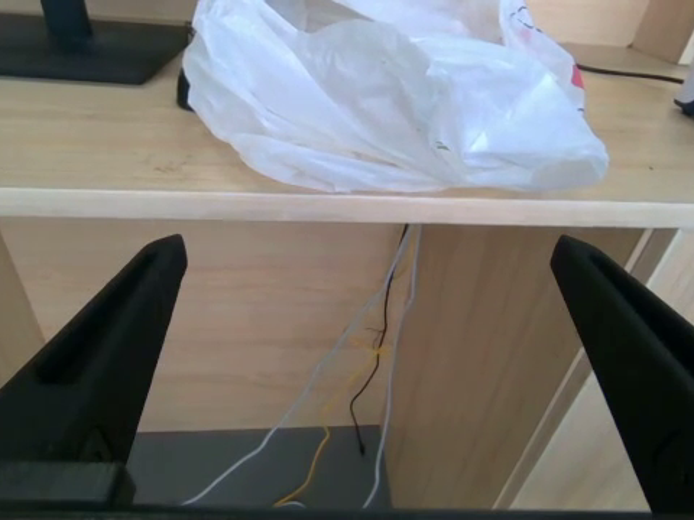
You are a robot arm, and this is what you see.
The z-distance from the camera to point (683,114) is 0.458m.
The z-distance from the camera to point (576,282) is 0.122m.
The z-distance from the camera to point (230,369) is 1.030m.
The z-distance from the camera to point (477,441) is 0.615m.
The z-distance from the camera to point (577,257) is 0.123m.
